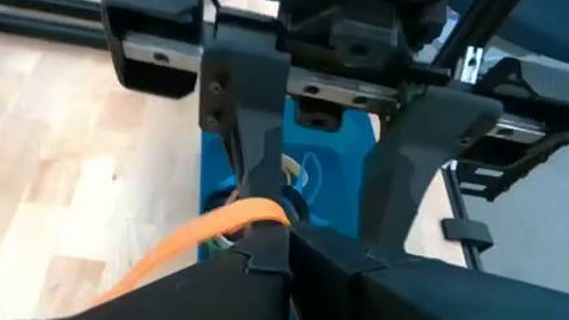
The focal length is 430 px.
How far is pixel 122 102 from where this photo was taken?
0.49 metres

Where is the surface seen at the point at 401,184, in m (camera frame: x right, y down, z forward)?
(0.039, 0.008, 0.150)

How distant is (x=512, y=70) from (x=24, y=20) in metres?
0.56

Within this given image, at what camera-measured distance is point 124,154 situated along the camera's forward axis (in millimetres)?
452

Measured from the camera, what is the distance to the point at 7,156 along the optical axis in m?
0.41

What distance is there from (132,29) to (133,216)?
289mm

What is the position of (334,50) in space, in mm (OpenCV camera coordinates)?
(17, -38, 153)

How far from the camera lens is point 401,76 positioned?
0.558 ft

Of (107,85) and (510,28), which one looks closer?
(107,85)

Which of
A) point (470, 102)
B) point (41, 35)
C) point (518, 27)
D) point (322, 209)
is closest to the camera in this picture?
point (470, 102)

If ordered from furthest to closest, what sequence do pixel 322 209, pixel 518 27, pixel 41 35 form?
pixel 518 27
pixel 41 35
pixel 322 209

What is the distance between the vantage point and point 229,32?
151 millimetres

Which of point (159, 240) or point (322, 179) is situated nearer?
point (159, 240)

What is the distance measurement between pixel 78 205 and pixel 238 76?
0.33m

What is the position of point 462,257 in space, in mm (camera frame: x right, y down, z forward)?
(193, 106, 486)

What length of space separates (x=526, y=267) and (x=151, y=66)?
166.0 centimetres

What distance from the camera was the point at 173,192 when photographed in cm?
44.0

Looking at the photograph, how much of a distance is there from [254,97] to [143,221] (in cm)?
30.7

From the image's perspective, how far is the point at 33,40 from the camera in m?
0.52

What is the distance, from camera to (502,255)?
153.6cm

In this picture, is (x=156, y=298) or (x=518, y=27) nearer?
(x=156, y=298)

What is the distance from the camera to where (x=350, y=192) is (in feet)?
1.62

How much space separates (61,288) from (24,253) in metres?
0.05
